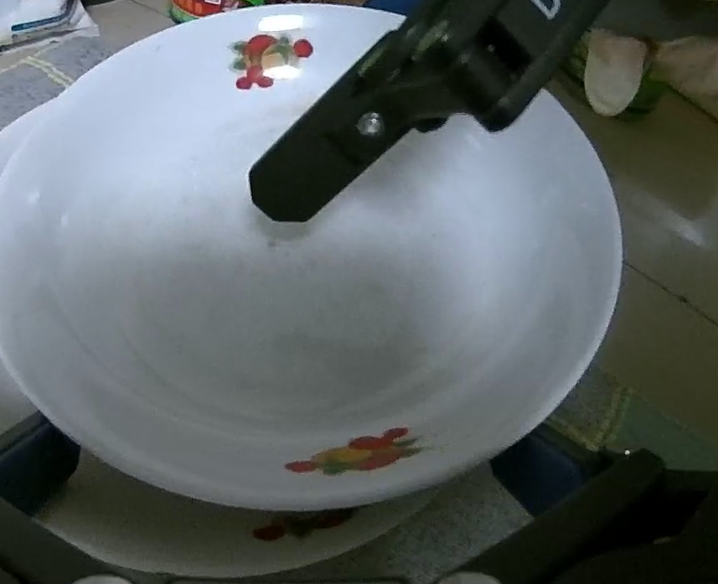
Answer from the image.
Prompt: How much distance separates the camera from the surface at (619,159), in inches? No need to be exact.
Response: Along the camera's viewing axis, the surface at (619,159) is 12 in out.

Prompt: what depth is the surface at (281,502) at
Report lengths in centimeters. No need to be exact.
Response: Measured from the camera, the surface at (281,502) is 11 cm away.

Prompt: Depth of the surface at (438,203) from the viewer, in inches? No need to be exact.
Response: In this image, the depth of the surface at (438,203) is roughly 7 in.

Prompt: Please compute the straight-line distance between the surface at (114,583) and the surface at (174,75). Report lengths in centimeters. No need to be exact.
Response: The straight-line distance between the surface at (114,583) and the surface at (174,75) is 17 cm.

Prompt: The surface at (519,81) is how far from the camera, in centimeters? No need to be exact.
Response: The distance between the lens and the surface at (519,81) is 10 cm.

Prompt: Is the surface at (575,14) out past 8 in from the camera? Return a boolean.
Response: false

